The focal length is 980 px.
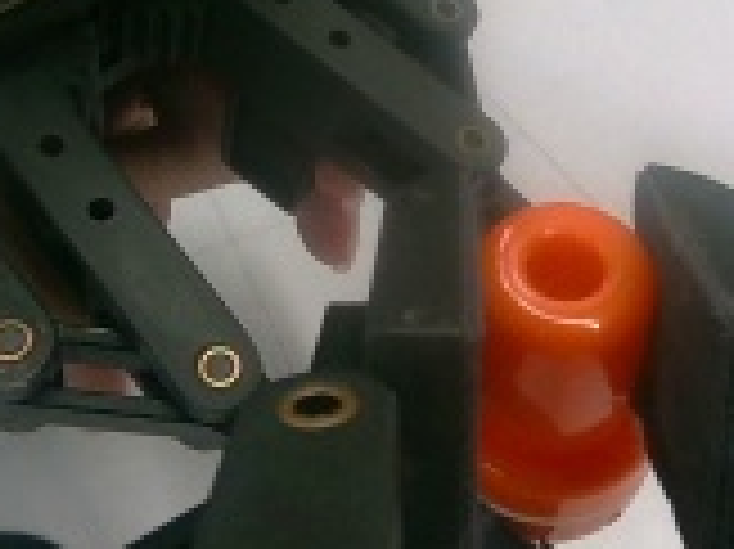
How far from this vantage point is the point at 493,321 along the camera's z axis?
0.303 feet

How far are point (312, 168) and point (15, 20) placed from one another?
5.2cm

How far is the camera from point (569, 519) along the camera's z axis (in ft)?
0.328

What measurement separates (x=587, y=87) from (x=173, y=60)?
0.614 ft

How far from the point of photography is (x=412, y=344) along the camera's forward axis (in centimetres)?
7.4

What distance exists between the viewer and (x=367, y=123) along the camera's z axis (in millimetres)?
138

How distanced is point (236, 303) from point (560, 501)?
0.172 m

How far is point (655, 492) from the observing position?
0.641 feet

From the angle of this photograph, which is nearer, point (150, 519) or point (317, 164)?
point (317, 164)

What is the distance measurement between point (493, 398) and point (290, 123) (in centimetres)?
6.8

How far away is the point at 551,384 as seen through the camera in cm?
9.2

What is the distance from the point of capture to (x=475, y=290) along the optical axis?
3.16 inches

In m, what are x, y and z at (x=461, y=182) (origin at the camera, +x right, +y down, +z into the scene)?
(0.010, -0.009, 0.098)

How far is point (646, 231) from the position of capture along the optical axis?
95 millimetres

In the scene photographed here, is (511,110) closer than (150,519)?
No

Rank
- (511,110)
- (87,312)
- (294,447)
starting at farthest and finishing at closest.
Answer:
(511,110) → (87,312) → (294,447)

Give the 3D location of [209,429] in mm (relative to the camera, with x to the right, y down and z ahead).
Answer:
(-18, 18, 118)

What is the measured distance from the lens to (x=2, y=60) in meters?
0.124

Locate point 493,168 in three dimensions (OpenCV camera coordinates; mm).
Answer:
(18, -15, 135)

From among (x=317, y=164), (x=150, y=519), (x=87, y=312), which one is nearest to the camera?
(x=87, y=312)

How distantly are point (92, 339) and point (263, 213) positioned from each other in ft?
0.554

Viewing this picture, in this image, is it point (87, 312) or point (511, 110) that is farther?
point (511, 110)

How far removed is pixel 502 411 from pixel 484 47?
10.14 inches
